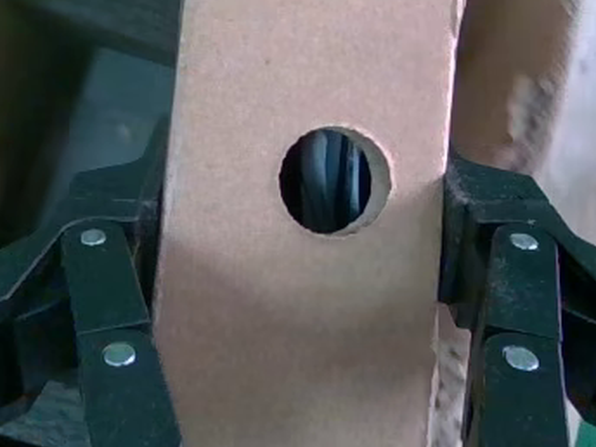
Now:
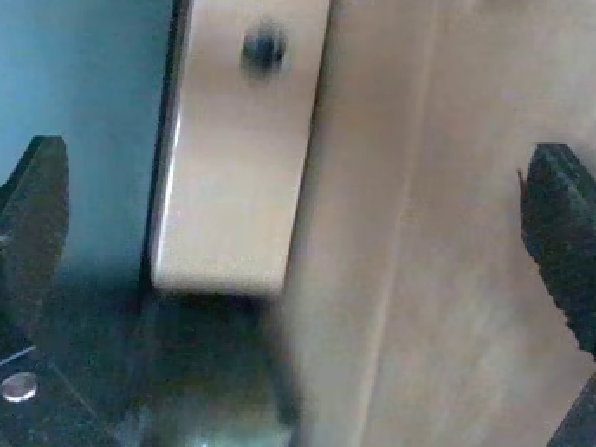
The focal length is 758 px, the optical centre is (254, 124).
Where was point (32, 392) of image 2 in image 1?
on the gripper
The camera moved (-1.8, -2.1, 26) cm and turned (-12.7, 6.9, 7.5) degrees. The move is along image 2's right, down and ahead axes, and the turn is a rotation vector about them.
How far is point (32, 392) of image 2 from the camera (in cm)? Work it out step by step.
Match in image 1: it moves with the camera, so can't triangulate
Estimated depth: about 8.2 cm
